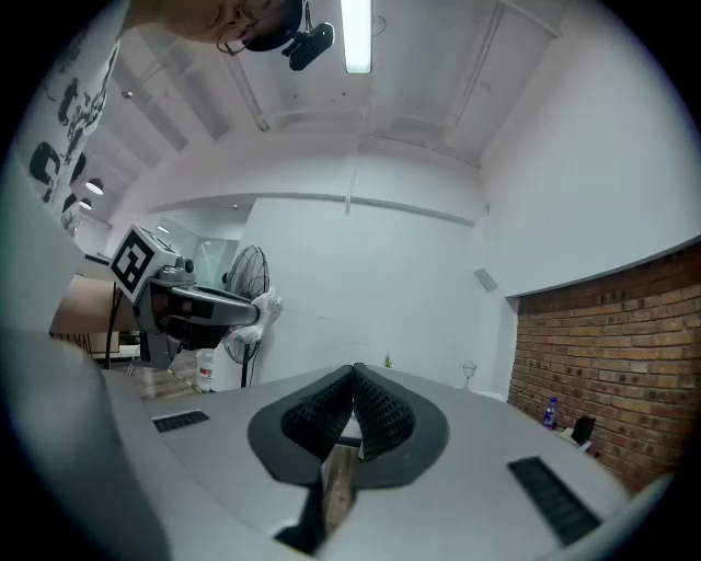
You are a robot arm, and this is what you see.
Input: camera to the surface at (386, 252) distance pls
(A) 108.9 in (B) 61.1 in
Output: (B) 61.1 in
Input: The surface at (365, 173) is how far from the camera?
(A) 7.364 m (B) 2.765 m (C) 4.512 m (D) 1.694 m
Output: (D) 1.694 m
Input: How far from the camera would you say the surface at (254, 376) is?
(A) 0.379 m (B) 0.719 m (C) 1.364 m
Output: (C) 1.364 m
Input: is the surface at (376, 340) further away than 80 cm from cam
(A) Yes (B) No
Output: (A) Yes
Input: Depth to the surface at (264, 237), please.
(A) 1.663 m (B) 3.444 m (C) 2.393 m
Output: (A) 1.663 m
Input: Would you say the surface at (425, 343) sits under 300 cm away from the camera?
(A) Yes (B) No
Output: (A) Yes
